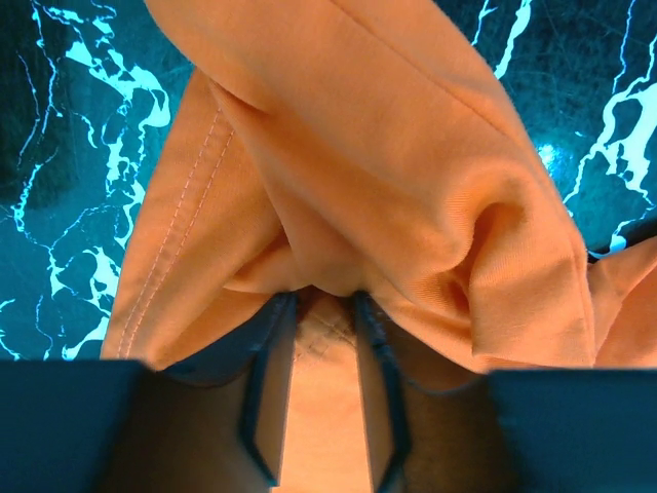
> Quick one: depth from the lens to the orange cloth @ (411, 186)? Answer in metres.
0.105 metres
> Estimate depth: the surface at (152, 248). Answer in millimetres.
138 millimetres
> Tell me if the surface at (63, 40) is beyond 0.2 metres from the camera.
No
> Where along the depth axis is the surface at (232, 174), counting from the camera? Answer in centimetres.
12.8 centimetres
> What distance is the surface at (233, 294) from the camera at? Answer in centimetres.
14.4 centimetres
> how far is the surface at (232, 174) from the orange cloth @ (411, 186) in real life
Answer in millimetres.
58 millimetres
